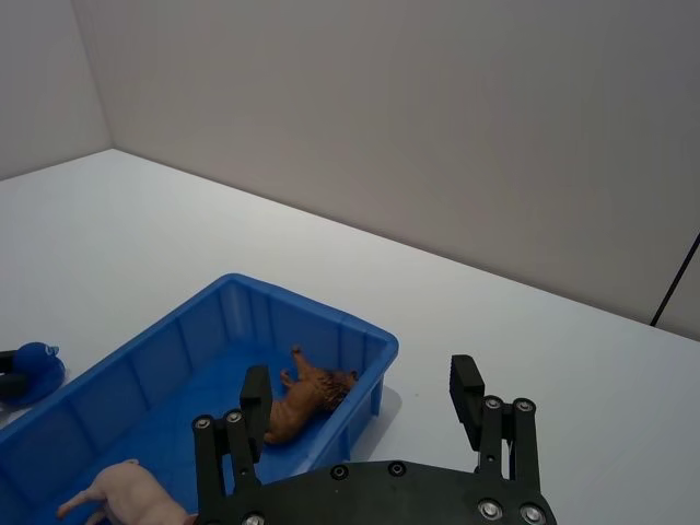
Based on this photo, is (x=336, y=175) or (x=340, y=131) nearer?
(x=340, y=131)

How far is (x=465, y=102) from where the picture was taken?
45.4cm

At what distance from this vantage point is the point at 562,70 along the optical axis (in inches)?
15.36

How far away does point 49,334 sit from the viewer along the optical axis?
442 millimetres

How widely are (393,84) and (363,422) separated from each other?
36.6 cm

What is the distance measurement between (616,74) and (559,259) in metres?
0.190

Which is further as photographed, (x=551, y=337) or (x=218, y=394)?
(x=551, y=337)

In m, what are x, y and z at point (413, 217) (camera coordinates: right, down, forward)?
(0.085, -0.060, 0.559)

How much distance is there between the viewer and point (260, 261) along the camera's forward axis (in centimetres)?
54.4

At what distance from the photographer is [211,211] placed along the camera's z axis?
65.5cm

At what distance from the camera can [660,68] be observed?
1.149 ft

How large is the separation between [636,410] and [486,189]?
0.258 meters

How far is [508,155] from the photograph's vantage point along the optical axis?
454mm

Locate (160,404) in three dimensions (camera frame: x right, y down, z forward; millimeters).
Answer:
(-157, 118, 356)

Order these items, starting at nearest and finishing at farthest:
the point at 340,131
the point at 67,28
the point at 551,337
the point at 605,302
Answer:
the point at 551,337 → the point at 605,302 → the point at 340,131 → the point at 67,28

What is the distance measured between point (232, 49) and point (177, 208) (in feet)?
0.808

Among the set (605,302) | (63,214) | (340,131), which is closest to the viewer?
(605,302)

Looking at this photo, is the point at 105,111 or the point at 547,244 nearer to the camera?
the point at 547,244

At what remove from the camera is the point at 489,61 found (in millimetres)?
422

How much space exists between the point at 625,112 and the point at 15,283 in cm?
67.4

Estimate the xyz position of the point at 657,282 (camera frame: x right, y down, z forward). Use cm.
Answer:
(30.9, 2.0, 42.5)

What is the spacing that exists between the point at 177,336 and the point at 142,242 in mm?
283

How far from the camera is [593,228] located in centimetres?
43.8
